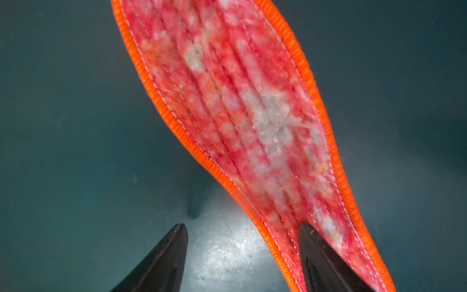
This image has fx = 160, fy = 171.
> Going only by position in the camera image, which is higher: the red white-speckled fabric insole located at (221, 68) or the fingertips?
the red white-speckled fabric insole located at (221, 68)
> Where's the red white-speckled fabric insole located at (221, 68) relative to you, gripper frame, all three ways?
0.013 m to the left, then 0.082 m up, then 0.029 m forward
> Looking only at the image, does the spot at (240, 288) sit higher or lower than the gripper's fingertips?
lower
